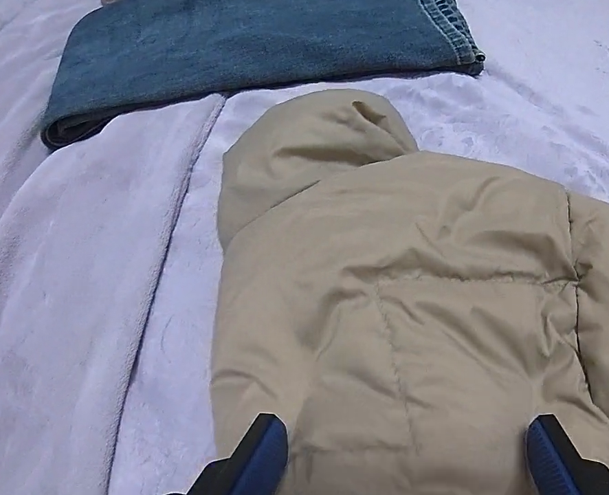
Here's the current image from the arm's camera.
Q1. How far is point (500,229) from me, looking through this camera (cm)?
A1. 12.7 cm

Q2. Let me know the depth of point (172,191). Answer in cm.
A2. 29.0 cm

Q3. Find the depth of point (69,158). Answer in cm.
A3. 31.7 cm

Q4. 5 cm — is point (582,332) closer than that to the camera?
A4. no

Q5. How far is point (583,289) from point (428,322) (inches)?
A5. 2.1 in

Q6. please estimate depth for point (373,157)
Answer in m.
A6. 0.167 m

